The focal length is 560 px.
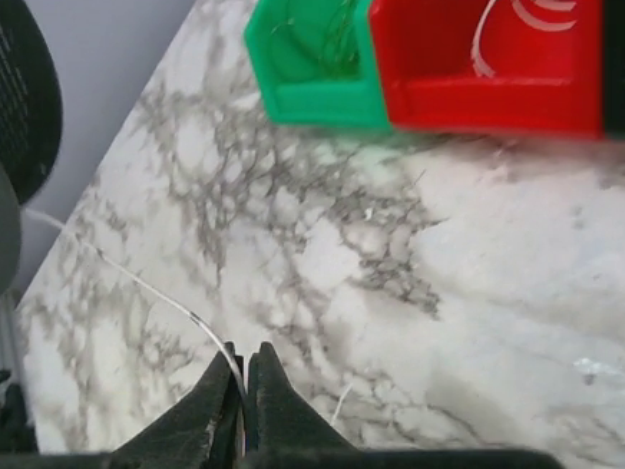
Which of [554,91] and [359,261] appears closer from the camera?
[554,91]

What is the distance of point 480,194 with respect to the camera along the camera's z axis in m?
0.315

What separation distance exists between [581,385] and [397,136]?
0.195 metres

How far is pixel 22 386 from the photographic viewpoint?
25.30 inches

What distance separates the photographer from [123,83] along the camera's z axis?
0.751 m

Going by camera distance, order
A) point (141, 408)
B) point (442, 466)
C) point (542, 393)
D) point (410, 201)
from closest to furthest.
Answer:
point (442, 466) → point (542, 393) → point (410, 201) → point (141, 408)

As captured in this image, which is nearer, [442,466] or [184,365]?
[442,466]

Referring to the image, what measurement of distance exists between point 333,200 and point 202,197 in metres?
0.168

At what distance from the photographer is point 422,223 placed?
1.100 feet

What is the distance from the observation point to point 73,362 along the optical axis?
0.574 m

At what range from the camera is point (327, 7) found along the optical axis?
16.94 inches

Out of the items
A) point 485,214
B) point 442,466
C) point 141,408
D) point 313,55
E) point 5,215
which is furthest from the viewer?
point 141,408

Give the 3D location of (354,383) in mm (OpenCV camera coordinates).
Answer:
(24, 86, 321)

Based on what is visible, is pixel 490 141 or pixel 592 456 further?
pixel 490 141

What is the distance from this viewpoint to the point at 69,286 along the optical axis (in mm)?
652

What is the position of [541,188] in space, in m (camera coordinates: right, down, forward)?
(0.115, -0.023, 0.293)

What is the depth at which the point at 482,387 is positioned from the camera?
0.887 feet

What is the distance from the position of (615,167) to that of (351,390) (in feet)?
0.578

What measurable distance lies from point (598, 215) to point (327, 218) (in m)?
0.174

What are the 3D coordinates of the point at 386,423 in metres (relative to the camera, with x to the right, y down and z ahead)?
(0.040, 0.102, 0.297)

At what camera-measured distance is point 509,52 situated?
0.332 meters

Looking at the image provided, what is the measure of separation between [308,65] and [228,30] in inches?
8.53

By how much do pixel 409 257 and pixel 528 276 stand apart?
0.072m
